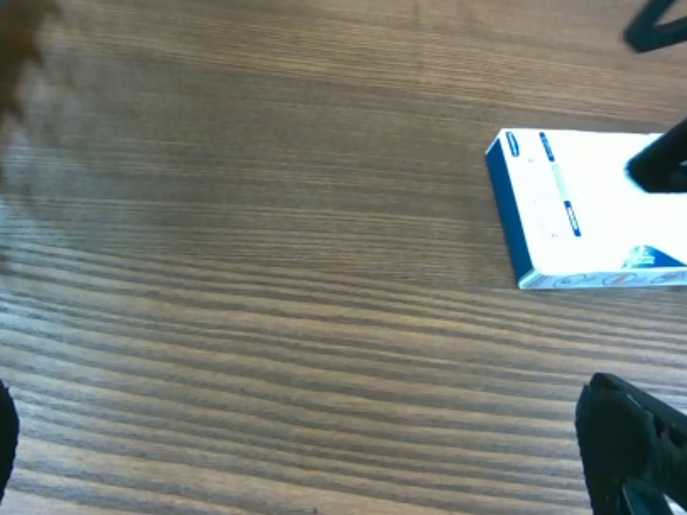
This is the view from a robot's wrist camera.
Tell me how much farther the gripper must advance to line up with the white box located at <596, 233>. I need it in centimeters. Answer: The white box located at <596, 233> is 15.6 cm ahead.
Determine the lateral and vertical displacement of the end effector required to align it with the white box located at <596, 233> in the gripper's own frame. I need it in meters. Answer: To line the gripper up with the white box located at <596, 233> in its own frame, it should move 0.139 m to the right and 0.050 m down.
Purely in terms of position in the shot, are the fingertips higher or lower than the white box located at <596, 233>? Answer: The fingertips are lower in the shot.
